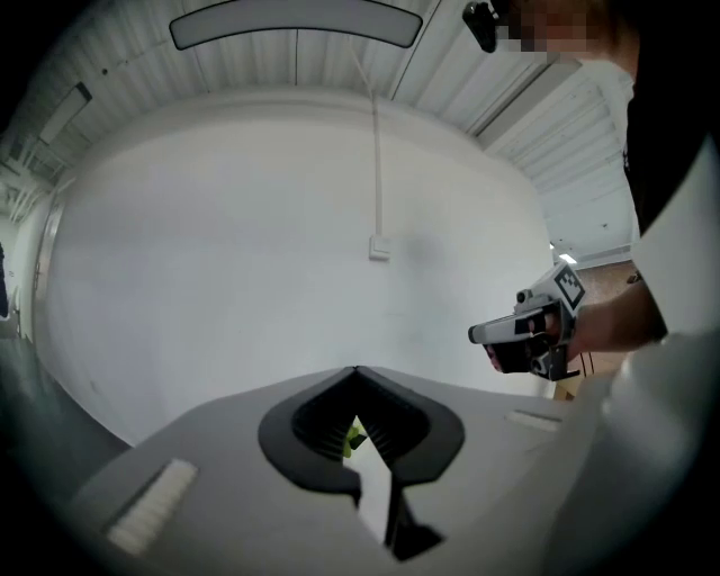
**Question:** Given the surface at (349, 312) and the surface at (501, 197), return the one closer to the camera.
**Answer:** The closer one is the surface at (349, 312).

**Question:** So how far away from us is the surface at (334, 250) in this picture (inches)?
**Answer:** The camera is 26.3 in from the surface at (334, 250).

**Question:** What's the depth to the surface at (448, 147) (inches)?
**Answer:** Somewhere near 37.5 in.

